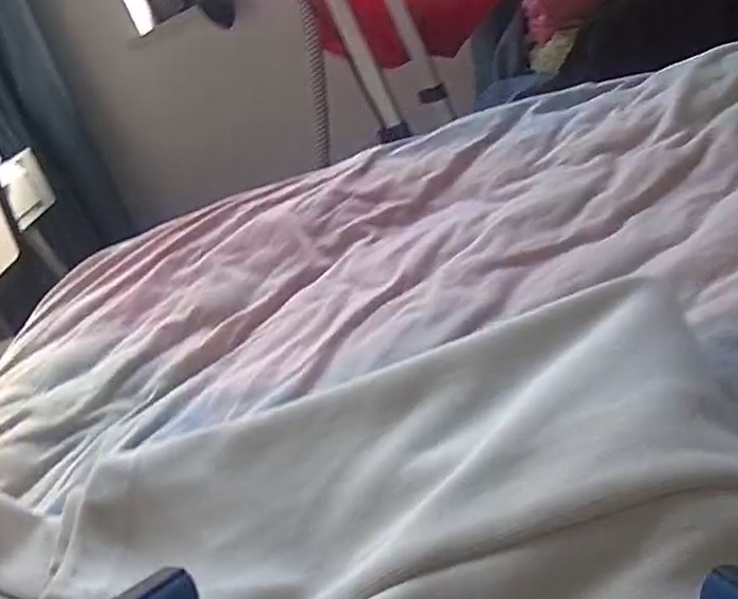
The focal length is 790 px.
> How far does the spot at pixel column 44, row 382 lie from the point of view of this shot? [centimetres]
60.6
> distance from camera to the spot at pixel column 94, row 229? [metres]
2.030
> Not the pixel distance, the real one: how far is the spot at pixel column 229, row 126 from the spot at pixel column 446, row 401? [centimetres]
170.9
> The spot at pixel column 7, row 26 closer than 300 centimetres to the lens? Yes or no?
yes
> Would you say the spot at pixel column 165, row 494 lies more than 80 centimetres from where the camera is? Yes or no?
no
